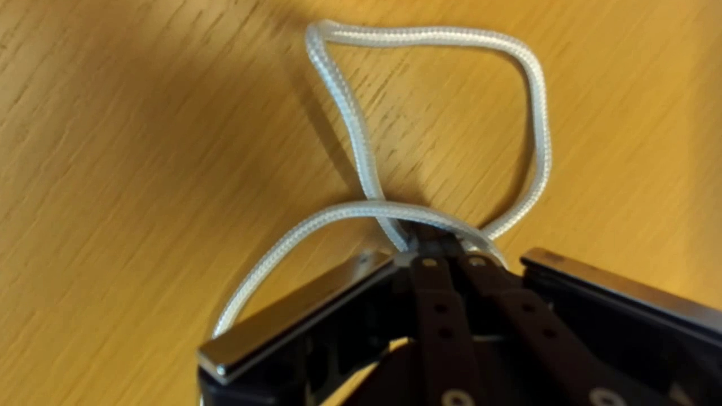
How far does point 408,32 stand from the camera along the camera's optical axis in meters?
0.152

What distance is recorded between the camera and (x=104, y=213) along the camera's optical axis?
14.3 centimetres

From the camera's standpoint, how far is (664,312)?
9.8 centimetres

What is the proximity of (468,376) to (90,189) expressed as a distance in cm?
13.4

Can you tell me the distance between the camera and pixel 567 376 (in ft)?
0.239

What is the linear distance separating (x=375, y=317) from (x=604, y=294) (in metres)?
0.061

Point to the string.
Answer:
[540,113]

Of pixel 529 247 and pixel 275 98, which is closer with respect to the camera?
pixel 275 98

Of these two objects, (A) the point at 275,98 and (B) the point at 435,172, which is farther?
(B) the point at 435,172

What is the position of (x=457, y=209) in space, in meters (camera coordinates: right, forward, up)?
(0.041, 0.176, -0.002)

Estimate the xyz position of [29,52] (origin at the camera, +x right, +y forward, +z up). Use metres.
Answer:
(-0.102, 0.128, 0.047)

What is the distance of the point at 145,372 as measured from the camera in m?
0.159

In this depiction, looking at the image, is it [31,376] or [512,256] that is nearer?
[31,376]

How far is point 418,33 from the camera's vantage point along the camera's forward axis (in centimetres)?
15.3

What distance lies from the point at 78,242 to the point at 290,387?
0.346 ft

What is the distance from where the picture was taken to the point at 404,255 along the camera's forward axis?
0.443 feet

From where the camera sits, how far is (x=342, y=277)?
0.115m

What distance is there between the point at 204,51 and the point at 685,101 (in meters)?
0.210
